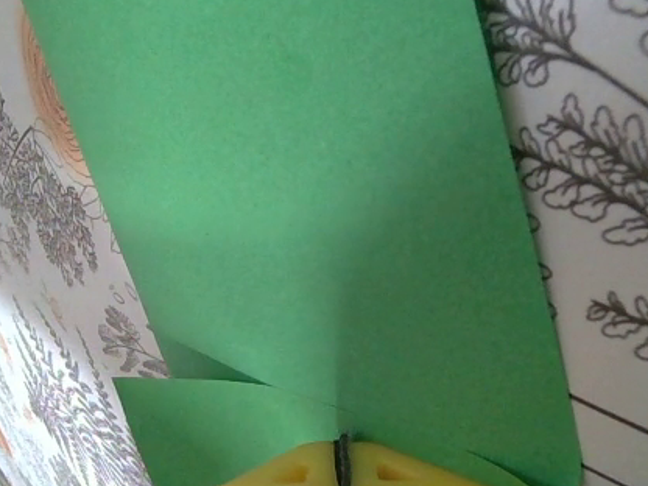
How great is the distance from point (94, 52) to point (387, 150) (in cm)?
7.2

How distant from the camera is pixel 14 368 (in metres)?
0.301

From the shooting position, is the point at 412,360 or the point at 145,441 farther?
the point at 145,441

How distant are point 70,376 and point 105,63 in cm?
14.2

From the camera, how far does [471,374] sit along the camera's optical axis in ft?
0.225

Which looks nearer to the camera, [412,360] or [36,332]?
[412,360]

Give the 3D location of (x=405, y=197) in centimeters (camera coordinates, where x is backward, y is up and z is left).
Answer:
(-6.6, 0.5, -0.9)

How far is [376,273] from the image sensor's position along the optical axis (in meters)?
0.074

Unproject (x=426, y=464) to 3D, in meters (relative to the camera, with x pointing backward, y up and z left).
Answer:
(-0.080, -0.029, -0.014)

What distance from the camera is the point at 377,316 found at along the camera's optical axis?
0.077m

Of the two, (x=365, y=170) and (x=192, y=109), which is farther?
(x=192, y=109)

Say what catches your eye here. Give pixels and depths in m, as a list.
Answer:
- green paper [304,148]: 0.076 m

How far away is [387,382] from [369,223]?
0.022 m

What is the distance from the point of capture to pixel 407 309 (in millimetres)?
72

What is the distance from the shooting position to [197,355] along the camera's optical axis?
0.122 m

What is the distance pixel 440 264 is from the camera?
66 millimetres

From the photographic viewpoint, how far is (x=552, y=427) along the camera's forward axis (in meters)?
0.063

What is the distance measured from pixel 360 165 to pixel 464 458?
0.125ft
